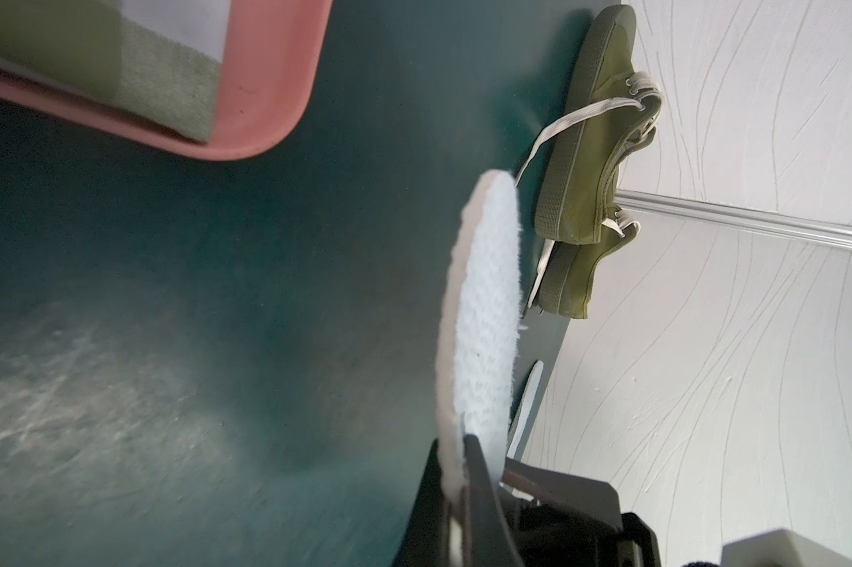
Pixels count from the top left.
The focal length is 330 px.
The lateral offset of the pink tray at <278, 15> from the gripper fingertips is 0.059 m to the left.
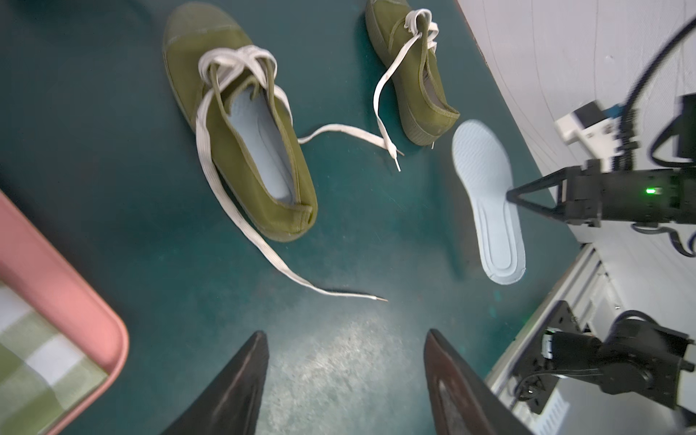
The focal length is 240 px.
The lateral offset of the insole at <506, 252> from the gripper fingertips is 0.268 m to the right.
